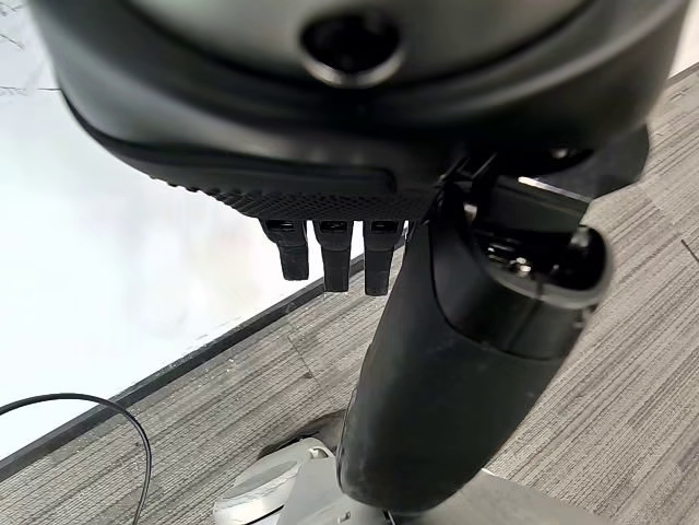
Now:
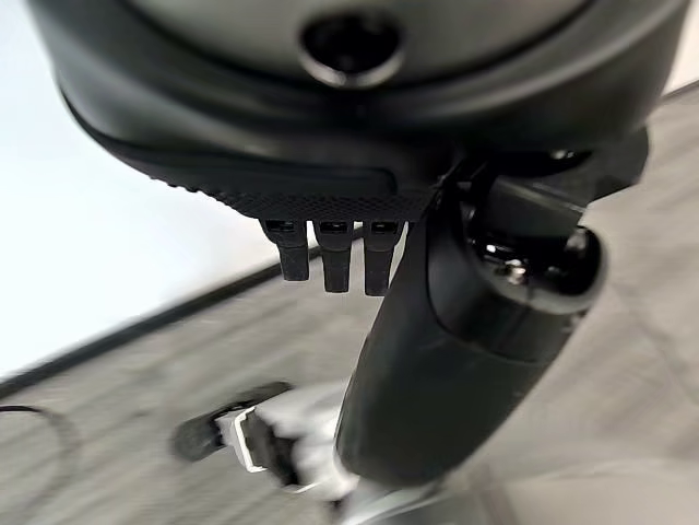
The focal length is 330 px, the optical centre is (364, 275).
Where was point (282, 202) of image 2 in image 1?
on the gripper
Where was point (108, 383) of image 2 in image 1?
[246, 365]
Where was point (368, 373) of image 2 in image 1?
on the gripper
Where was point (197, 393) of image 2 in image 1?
[326, 368]
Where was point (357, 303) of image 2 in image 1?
hidden
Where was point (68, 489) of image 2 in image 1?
[223, 466]
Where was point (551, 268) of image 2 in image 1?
on the gripper
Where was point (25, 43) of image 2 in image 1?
hidden
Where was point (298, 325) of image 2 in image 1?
hidden
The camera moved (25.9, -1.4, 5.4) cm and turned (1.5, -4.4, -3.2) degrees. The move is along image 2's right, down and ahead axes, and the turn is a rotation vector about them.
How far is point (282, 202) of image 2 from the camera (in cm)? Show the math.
Match in image 1: it moves with the camera, so can't triangulate
Estimated depth ≈ 7.7 cm
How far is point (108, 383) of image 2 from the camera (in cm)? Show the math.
Match in image 1: (246, 365)
Lens distortion: small
Corrected for the turn = (246, 365) rotated by (-1.5, 4.4, 3.2) degrees = (268, 366)
Parallax in x = 268 − 108 = 160 px
Pixels from centre = 268 − 364 = -96 px
Depth = (focal length × move right − pixels from centre × move ahead) / parallax = (330 × 25.9 − (-96) × 5.4) / 160 = (8547 − (-518.4)) / 160 = 9065.4 / 160 = 56.7 cm
